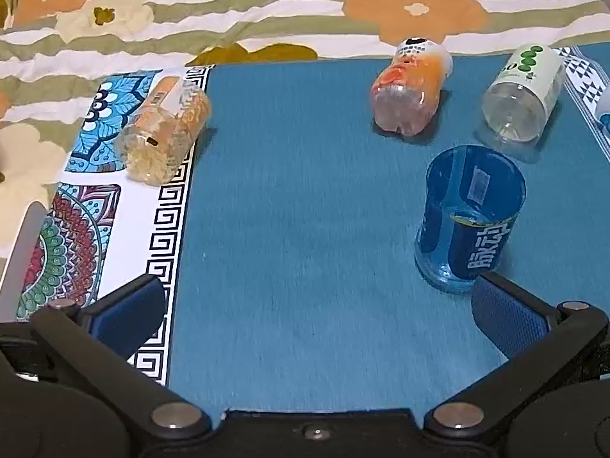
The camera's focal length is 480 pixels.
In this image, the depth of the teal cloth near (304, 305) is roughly 32.4 cm.
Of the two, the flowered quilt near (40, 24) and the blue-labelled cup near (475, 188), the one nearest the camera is the blue-labelled cup.
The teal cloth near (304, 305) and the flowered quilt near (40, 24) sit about 102.9 cm from each other.
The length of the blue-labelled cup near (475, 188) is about 10.1 cm.
